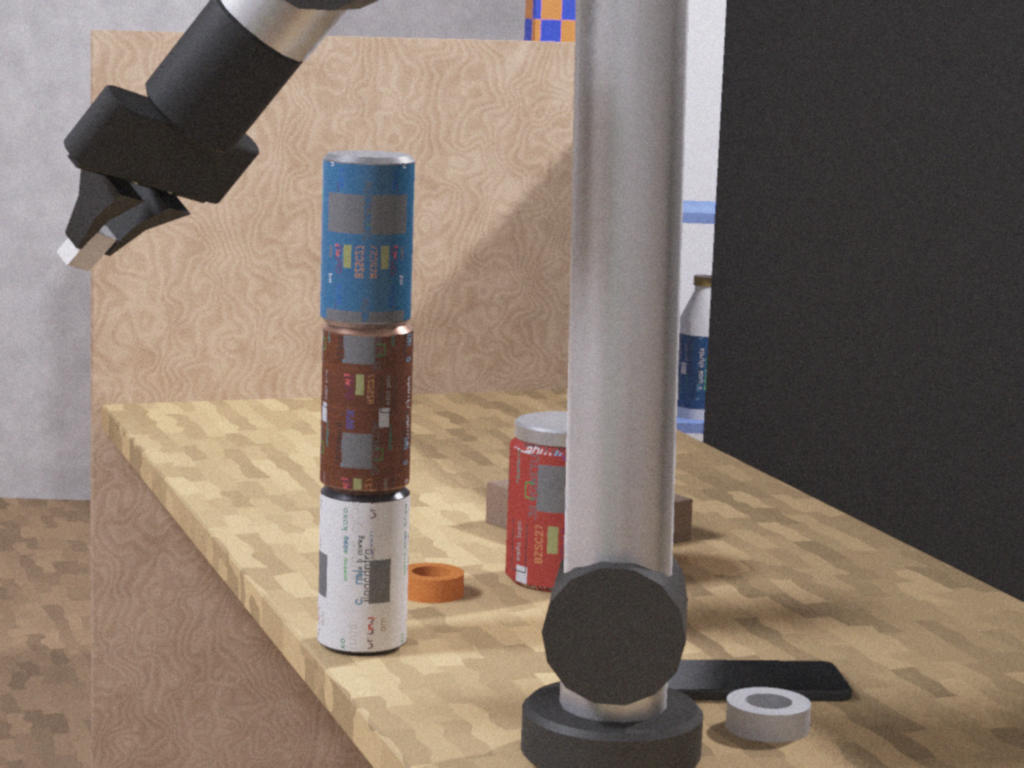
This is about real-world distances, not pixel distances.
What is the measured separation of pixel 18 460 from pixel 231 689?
243.1 centimetres

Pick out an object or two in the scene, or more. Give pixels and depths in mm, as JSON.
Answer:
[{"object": "block", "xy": [88, 250], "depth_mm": 1354}, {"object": "phone", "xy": [762, 675], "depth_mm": 1538}]

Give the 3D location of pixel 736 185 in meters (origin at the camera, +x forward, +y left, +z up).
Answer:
(2.627, -0.275, 0.243)

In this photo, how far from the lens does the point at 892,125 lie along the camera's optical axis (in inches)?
89.41

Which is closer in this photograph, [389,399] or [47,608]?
[389,399]

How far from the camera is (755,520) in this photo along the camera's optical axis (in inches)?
79.56

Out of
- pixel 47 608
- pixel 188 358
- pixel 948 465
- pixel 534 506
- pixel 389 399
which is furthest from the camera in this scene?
pixel 47 608

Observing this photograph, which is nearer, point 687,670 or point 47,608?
point 687,670

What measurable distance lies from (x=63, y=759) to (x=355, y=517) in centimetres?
188.3

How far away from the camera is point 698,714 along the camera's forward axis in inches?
54.09

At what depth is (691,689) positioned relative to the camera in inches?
59.16

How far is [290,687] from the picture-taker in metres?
2.589

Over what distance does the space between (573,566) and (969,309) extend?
36.01 inches

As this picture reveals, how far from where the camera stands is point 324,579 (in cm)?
157.4

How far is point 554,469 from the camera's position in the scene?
5.685 ft

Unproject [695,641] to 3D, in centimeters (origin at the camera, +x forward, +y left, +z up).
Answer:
(164.0, -14.0, -19.7)

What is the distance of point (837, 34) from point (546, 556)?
887 mm

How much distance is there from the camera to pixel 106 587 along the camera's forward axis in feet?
8.163
